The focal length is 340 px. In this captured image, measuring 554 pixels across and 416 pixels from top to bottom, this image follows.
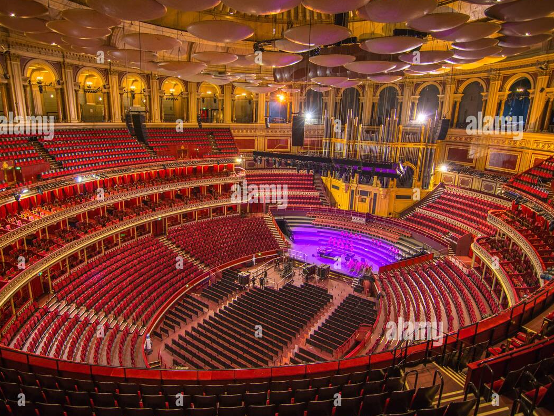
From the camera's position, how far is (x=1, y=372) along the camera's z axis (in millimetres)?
6582

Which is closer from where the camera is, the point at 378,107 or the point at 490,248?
the point at 490,248

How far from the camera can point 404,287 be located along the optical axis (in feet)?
60.4

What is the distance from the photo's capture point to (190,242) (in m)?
22.5

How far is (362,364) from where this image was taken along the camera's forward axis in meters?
7.70

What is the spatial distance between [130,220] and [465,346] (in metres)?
18.1

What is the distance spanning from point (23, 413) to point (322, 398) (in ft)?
17.1

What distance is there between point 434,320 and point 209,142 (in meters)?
22.8

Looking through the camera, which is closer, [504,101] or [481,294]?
[481,294]

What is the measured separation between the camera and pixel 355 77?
1487 cm

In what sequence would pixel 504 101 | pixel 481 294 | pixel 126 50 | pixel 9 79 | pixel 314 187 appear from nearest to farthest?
pixel 126 50, pixel 481 294, pixel 9 79, pixel 504 101, pixel 314 187

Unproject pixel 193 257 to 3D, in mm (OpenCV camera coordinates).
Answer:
(-5342, 3140, 21573)

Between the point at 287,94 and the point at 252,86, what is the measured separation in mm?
14327

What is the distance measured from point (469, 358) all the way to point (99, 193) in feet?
62.4

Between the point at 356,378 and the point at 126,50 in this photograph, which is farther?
the point at 126,50

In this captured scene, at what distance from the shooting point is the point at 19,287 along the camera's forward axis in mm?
12618

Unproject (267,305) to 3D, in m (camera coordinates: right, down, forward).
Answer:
(-0.51, 5.11, 17.91)

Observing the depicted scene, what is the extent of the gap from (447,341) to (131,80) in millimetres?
30737

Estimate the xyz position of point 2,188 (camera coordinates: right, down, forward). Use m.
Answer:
(-12.95, -0.91, 15.62)

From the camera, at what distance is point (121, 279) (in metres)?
17.1

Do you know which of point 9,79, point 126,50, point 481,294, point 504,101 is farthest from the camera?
point 504,101

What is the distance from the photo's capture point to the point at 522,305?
8.99m

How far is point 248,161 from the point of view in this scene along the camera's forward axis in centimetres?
3295
